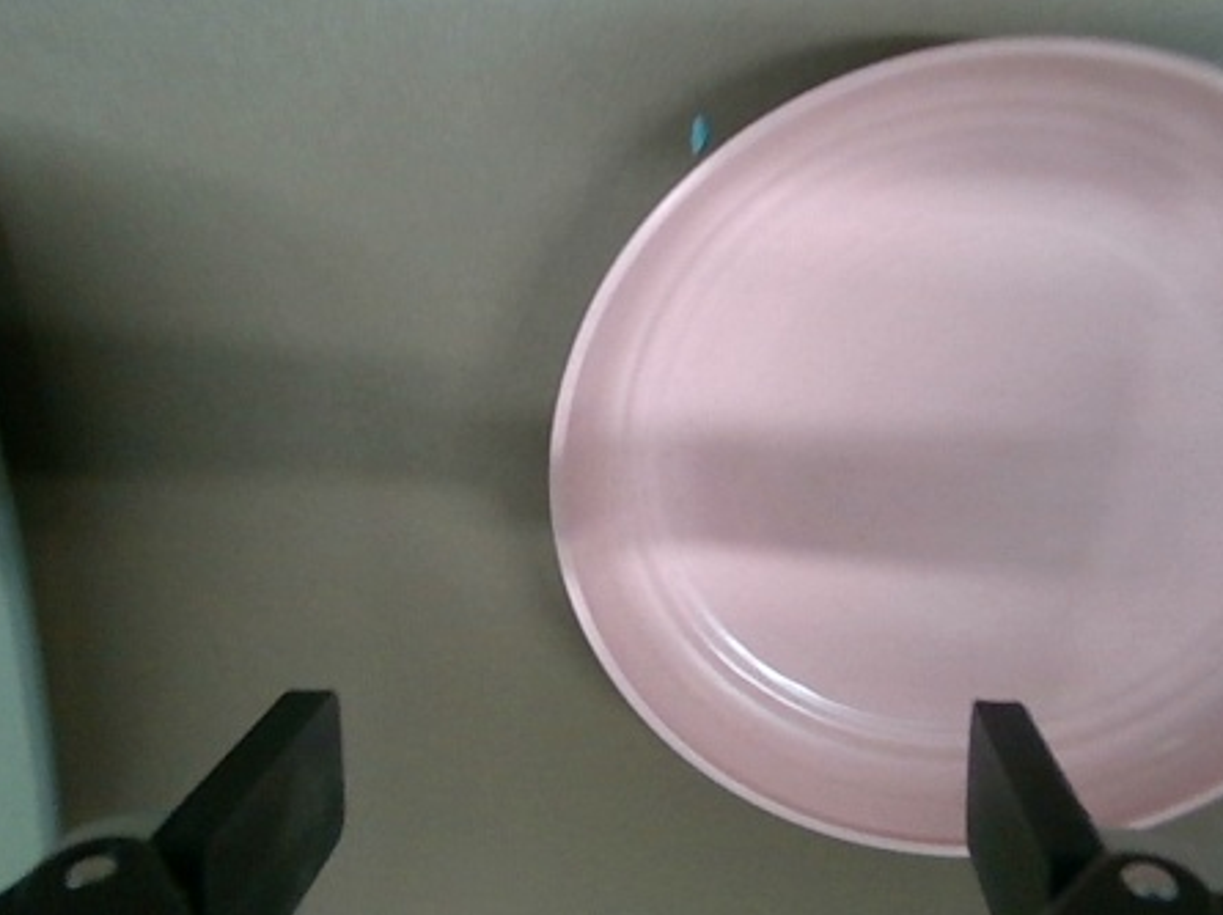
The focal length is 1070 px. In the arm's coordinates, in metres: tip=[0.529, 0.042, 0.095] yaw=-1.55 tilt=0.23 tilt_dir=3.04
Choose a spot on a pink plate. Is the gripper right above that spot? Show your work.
Pink plate: pixel (1034, 372)
Where the gripper would land: (691, 483)
Offset right in the image: about 0.082 m
Offset up in the image: about 0.027 m
Image right, in the arm's axes = (cos(yaw), sin(yaw)) = (cos(-1.55), sin(-1.55)) = (0.021, -1.000)
Image up, in the arm's axes = (-sin(yaw), cos(yaw)) = (1.000, 0.021)
Move = offset right * image right + offset up * image up = 0.082 * (0.021, -1.000) + 0.027 * (1.000, 0.021) = (0.029, -0.081) m
New position = tip + move = (0.529, 0.042) + (0.029, -0.081) = (0.558, -0.039) m
Length of the move = sqrt(0.029^2 + (-0.081)^2) = 0.086 m
Lined up (within 0.02 m)? 0.086 >= 0.02, so no
